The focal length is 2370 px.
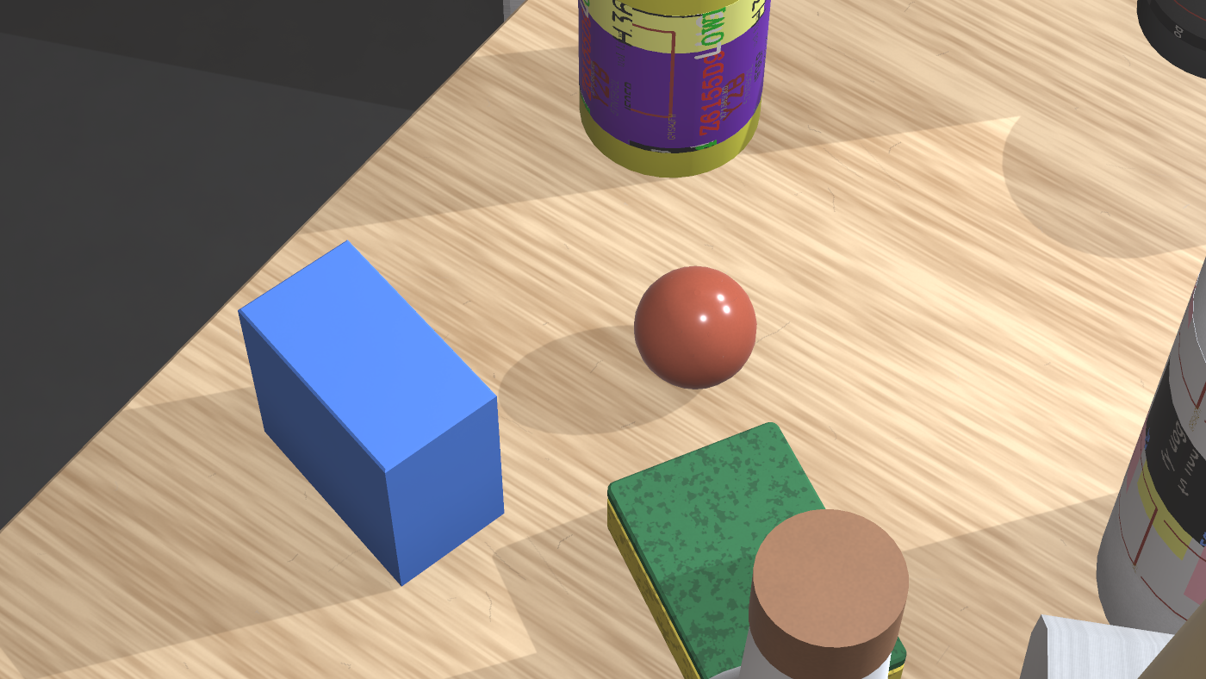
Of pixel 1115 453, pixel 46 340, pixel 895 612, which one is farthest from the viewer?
pixel 46 340

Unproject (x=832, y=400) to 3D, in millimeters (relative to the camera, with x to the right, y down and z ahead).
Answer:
(81, 21, 834)

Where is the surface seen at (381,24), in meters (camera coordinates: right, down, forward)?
(-0.186, -0.264, 1.988)

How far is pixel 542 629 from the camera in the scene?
0.784 metres

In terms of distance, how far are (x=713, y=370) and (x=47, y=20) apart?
4.304 ft

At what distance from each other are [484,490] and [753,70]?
7.49 inches

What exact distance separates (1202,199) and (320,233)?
328 millimetres

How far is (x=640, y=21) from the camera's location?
0.818 meters

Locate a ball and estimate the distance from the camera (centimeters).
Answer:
(695, 327), 80.4 centimeters

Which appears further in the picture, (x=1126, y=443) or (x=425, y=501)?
(x=1126, y=443)

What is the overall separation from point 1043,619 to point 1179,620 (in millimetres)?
208

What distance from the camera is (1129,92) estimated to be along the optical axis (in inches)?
35.89

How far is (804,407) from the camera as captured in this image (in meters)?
0.832

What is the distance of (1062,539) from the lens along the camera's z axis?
0.803m

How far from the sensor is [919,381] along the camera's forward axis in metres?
0.839

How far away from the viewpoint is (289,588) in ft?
2.600

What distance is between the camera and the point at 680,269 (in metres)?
0.820

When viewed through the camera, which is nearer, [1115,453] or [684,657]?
[684,657]
